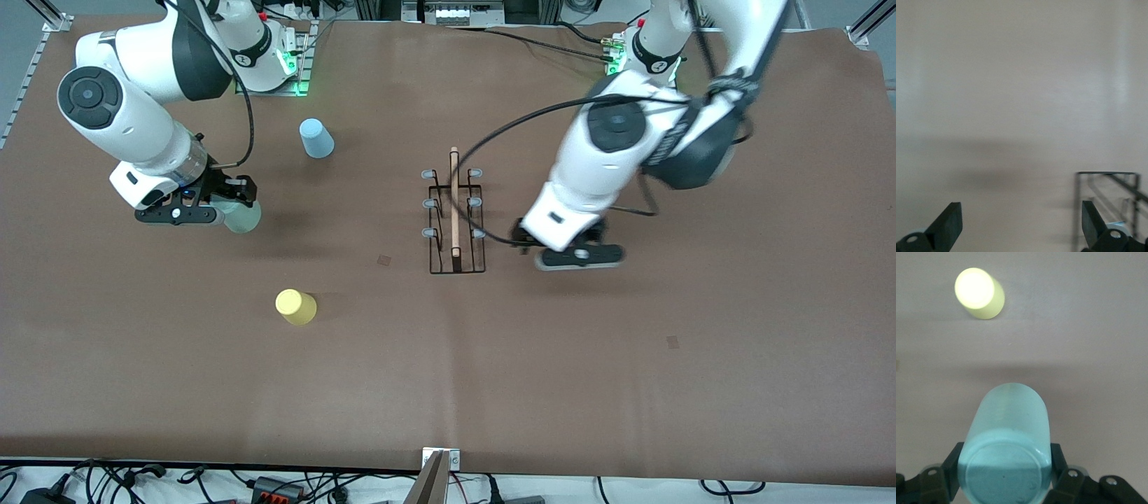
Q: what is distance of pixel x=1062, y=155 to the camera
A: 42.3 cm.
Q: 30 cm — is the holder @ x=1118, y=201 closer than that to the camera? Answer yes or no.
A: No.
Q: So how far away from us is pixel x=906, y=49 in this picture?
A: 43.0 cm.
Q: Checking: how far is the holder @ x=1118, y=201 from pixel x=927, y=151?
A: 41.9 cm.
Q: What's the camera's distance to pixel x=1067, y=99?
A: 41.9 cm.
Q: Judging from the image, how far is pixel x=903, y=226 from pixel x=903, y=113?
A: 23.9 cm.
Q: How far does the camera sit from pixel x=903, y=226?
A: 44.3 cm.
